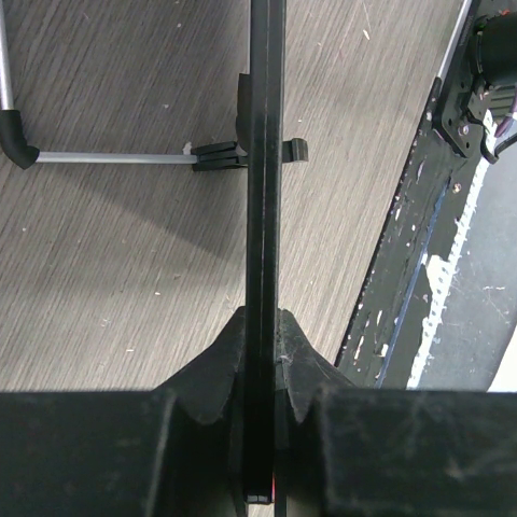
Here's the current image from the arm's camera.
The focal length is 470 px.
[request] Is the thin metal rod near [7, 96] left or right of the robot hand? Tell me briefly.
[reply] Left, that's it.
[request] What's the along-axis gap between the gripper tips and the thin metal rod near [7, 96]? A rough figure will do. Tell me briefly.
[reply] Estimated 104 mm.
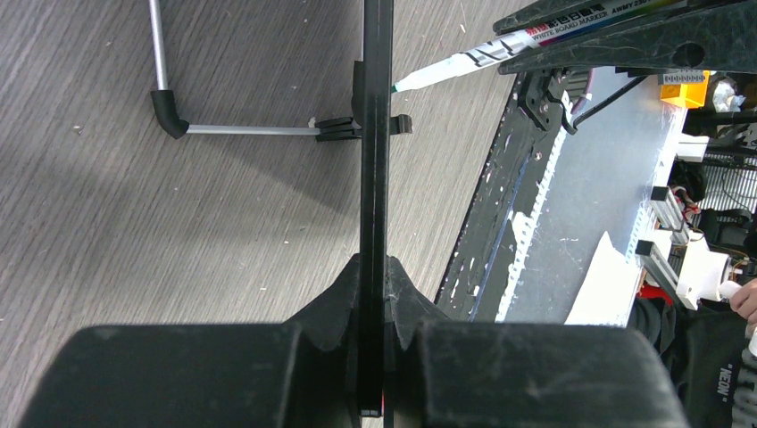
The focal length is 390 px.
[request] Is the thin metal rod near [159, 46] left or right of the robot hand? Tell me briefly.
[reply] Left, that's it.
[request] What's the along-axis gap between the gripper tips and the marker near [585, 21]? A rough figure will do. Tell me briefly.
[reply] Estimated 78 mm.
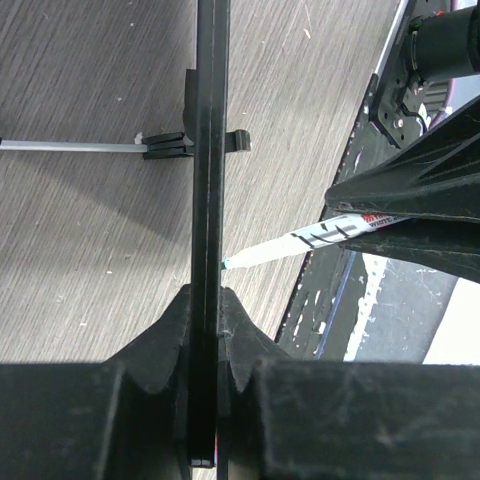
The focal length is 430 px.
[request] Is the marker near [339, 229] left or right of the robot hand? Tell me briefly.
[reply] Right, that's it.
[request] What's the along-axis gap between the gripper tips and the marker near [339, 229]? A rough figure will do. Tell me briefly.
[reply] Estimated 36 mm.
